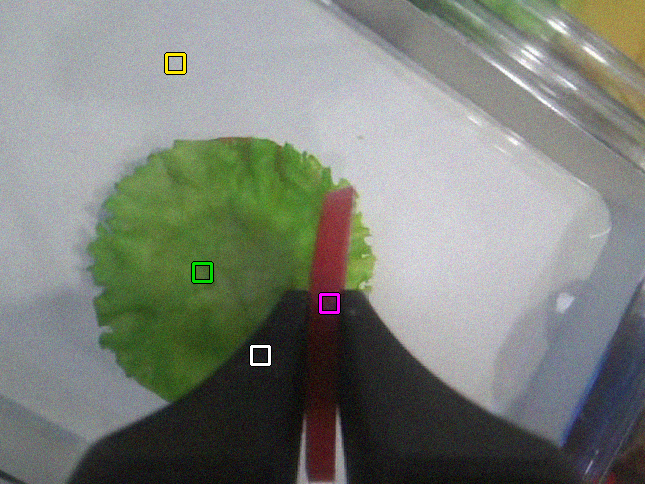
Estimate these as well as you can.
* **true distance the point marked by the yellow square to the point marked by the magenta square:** 159 millimeters
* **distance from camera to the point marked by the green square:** 204 millimeters
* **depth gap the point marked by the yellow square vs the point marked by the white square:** 140 millimeters
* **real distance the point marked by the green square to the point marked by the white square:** 126 millimeters
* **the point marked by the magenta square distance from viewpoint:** 115 millimeters
